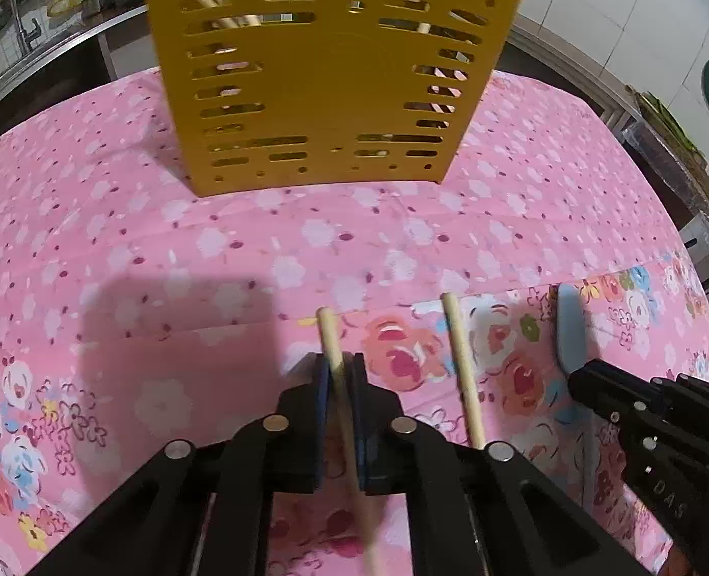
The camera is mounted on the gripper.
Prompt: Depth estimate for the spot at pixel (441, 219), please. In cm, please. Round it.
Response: 17 centimeters

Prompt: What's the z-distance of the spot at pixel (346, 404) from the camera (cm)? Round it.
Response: 12 centimeters

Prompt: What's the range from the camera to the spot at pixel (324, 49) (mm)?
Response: 99 millimeters

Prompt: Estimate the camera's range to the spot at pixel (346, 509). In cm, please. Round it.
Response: 10 centimeters

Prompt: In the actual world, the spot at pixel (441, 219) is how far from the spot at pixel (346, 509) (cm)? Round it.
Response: 15 centimeters

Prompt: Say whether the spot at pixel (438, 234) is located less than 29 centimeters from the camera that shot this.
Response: yes

